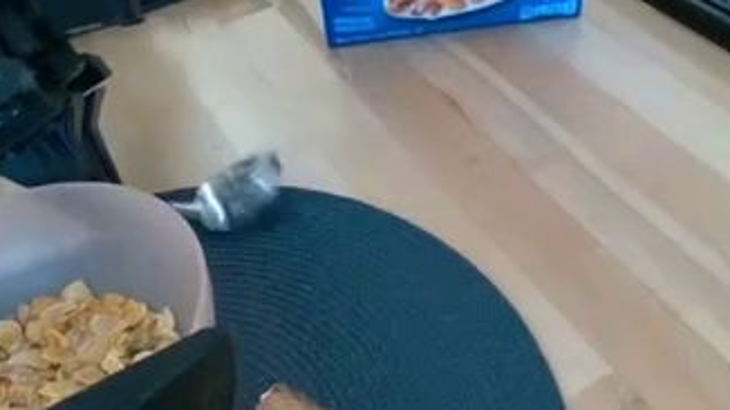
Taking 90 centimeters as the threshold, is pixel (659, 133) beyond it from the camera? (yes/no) No.
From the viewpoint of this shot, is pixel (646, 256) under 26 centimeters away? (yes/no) No.
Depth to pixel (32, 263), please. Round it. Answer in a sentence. The distance between the camera and pixel (32, 263) comes out to 40 centimeters.
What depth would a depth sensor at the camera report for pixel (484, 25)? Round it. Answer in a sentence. The range from the camera to pixel (484, 25) is 55 centimeters.
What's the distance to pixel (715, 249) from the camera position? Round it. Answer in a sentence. Pixel (715, 249) is at a depth of 38 centimeters.
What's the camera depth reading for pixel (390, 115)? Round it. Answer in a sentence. The distance from the camera to pixel (390, 115) is 50 centimeters.
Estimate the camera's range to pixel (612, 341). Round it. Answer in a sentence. From where the picture was taken, pixel (612, 341) is about 35 centimeters away.
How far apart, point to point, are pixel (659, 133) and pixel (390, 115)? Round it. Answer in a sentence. From pixel (659, 133) to pixel (390, 115) it is 17 centimeters.
